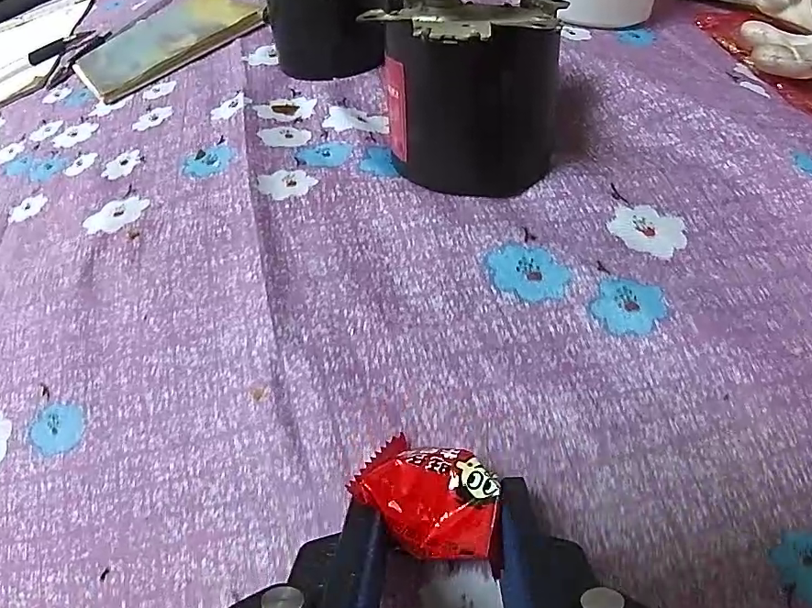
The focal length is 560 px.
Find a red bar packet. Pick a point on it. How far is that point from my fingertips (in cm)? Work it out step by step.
Where the fingertips would meet: pixel (435, 492), depth ≈ 13.1 cm
Red bar packet: pixel (437, 501), depth ≈ 11.1 cm
Ahead = object depth - fingertip depth = 11.1 - 13.1 = -2.0 cm
Right of the fingertips ≈ 0.0 cm
Down from the fingertips ≈ -0.3 cm
Total distance = sqrt(ahead^2 + right^2 + down^2) = sqrt((-2.0)^2 + 0.0^2 + (-0.3)^2) = 2.0 cm
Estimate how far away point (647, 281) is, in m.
0.165
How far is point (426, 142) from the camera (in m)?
0.170
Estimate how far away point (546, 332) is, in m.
0.154
